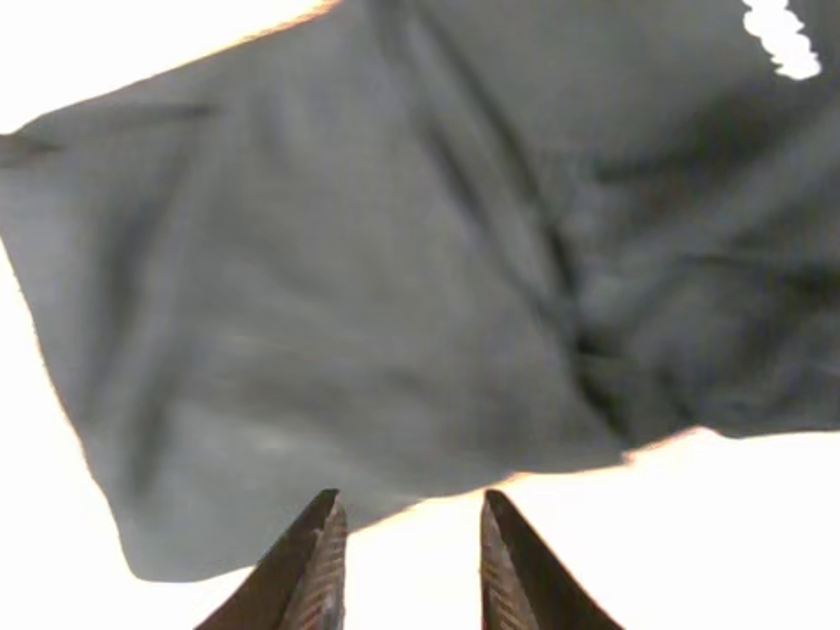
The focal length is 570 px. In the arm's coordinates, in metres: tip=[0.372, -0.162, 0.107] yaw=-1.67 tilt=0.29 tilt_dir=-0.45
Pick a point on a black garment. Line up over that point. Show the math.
Black garment: at (461, 242)
Where the gripper would land: (382, 349)
Error right in the picture ≈ 0.027 m
Error up in the picture ≈ 0.039 m
Picture right, in the arm's axes = (cos(yaw), sin(yaw)) = (cos(-1.67), sin(-1.67)) = (-0.099, -0.995)
Picture up, in the arm's axes = (-sin(yaw), cos(yaw)) = (0.995, -0.099)
Move = error right × picture right + error up × picture up = 0.027 × (-0.099, -0.995) + 0.039 × (0.995, -0.099) = (0.036, -0.031) m
Target = tip + move = (0.372, -0.162) + (0.036, -0.031) = (0.408, -0.193) m
Distance to move = √(0.036² + (-0.031)²) = 0.048 m
Lined up to begin with (within 0.02 m)? 0.048 ≥ 0.02, so no
